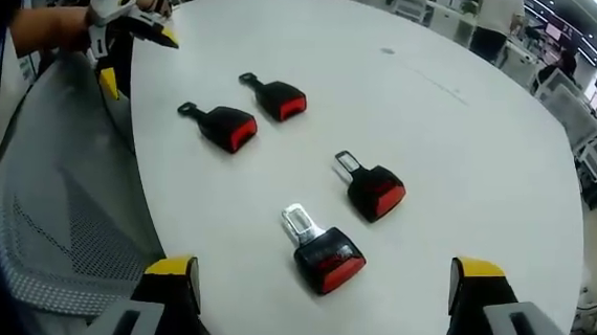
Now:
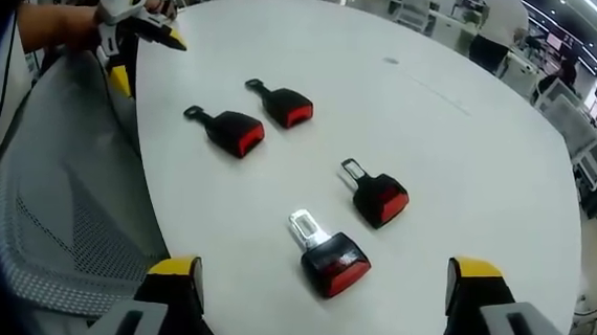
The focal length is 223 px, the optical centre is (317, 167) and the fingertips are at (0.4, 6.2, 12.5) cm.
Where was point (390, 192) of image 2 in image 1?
[385, 184]
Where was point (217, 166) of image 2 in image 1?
[210, 162]
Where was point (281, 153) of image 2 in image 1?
[274, 146]
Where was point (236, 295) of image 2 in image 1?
[231, 292]
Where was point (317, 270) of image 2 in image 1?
[311, 266]
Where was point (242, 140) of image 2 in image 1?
[234, 135]
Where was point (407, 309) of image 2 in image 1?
[405, 304]
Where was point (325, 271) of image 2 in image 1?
[318, 267]
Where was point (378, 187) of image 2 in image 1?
[373, 180]
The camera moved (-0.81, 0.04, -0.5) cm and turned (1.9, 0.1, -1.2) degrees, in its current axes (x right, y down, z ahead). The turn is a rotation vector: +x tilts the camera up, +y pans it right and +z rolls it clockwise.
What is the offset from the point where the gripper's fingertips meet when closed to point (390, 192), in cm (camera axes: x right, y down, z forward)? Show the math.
Same point in image 1: (385, 184)
Lens distortion: small
With the camera's turn undone = (385, 184) rotated by (-1.9, -0.1, 1.2) degrees = (384, 193)
Disparity in x = 384 - 390 = -6 px, too small to triangulate
Estimated depth ≈ 23.5 cm
Right of the camera ≈ 8.0 cm
Down from the camera ≈ 2.7 cm
Offset = (right, down, depth) - fingertips = (8.0, 2.7, 23.5) - (0.4, 6.2, 12.5) = (7.6, -3.5, 11.0) cm
Between the fingers? no
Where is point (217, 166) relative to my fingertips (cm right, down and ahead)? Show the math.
Same point in image 1: (210, 162)
Lens distortion: small
With the camera's turn undone = (210, 162) rotated by (-1.9, -0.1, 1.2) degrees = (210, 167)
Disparity in x = 210 - 217 = -7 px, too small to triangulate
Estimated depth ≈ 26.5 cm
Right of the camera ≈ -12.8 cm
Down from the camera ≈ 0.0 cm
Offset = (right, down, depth) - fingertips = (-12.8, 0.0, 26.5) - (0.4, 6.2, 12.5) = (-13.2, -6.2, 14.0) cm
Between the fingers? no
